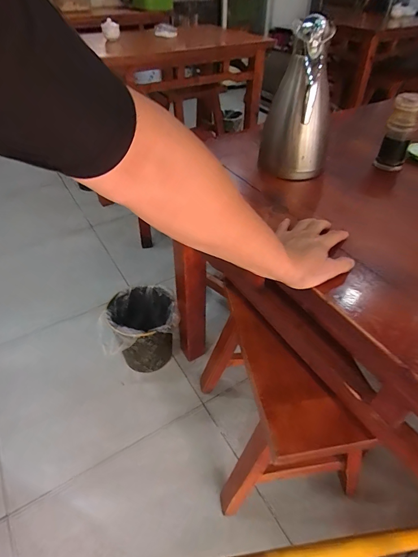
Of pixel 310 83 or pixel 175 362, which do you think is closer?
pixel 310 83

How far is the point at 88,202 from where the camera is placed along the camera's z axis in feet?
6.733

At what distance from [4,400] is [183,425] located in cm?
62.2

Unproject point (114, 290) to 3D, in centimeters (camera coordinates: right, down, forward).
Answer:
(-43.6, 5.6, 158.7)

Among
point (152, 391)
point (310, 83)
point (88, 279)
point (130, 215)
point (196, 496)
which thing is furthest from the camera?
point (130, 215)

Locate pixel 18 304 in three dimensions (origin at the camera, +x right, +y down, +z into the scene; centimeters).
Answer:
(-91.2, 12.3, 164.7)

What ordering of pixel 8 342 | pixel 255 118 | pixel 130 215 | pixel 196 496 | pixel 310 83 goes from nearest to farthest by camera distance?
pixel 310 83 < pixel 196 496 < pixel 8 342 < pixel 130 215 < pixel 255 118

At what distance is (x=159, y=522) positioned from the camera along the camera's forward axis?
2.964 ft

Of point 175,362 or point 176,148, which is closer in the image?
point 176,148

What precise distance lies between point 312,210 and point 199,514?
831 millimetres

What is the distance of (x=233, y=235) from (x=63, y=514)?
37.12 inches

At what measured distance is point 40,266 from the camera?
1.797 meters

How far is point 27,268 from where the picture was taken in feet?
5.897

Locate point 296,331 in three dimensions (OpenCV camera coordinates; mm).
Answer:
(155, 95, 612)

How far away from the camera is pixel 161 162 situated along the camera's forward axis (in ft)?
1.008

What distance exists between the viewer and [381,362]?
418 mm

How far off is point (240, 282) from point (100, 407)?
748 mm

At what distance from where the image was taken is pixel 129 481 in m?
0.975

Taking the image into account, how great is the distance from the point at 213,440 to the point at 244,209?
872 millimetres

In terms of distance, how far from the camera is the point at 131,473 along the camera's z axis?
99.1 cm

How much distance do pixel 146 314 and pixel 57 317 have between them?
0.572m

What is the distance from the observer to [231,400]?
1139 mm
